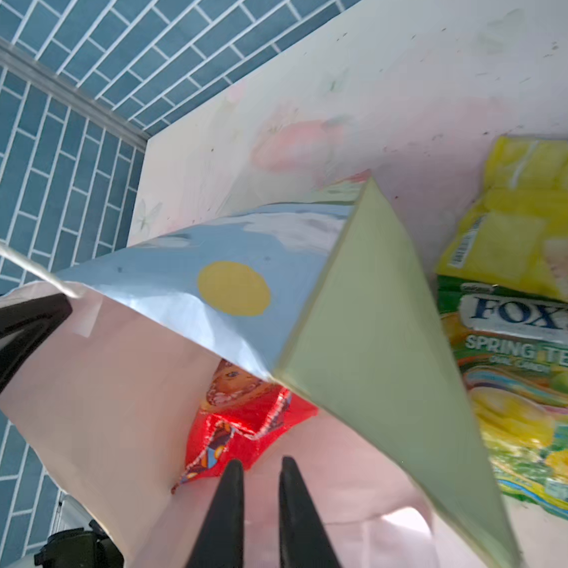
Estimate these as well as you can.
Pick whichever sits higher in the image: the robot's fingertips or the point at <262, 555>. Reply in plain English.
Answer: In the image, the robot's fingertips appear higher than the point at <262, 555>.
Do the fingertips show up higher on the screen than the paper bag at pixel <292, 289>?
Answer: No.
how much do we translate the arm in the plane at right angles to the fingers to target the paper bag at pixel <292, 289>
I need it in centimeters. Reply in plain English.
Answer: You point straight at the paper bag at pixel <292, 289> after moving 1.8cm right and 2.1cm up.
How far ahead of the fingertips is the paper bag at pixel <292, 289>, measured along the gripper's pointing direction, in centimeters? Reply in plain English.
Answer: Along the tool axis, the paper bag at pixel <292, 289> sits beyond the tool tip by 6.4cm.
